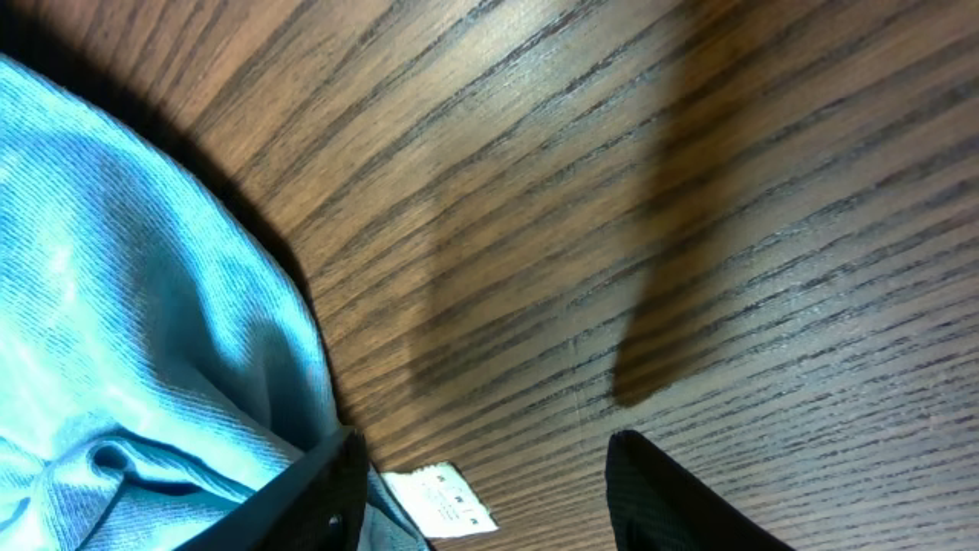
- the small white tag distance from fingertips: 4.8 centimeters
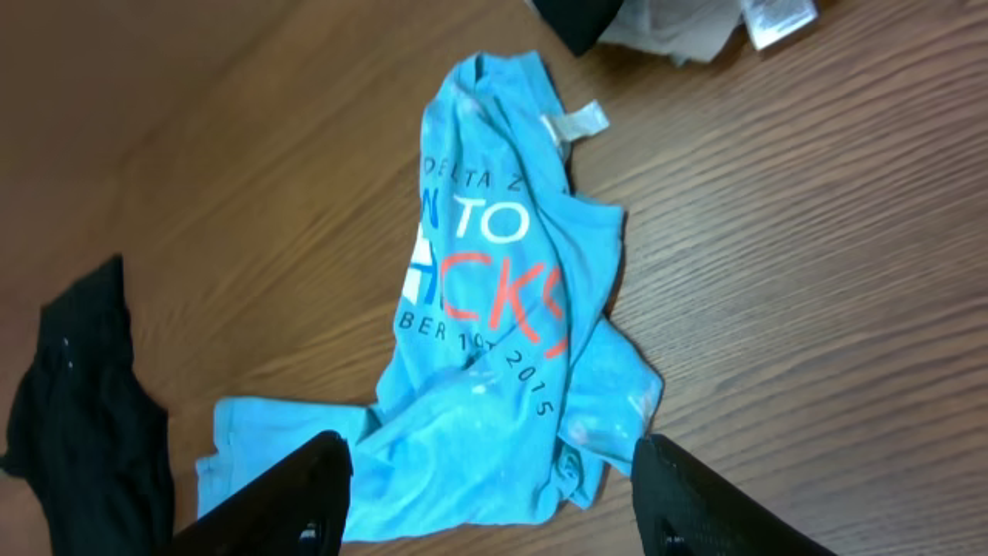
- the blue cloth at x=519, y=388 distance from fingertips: 28.0 centimeters
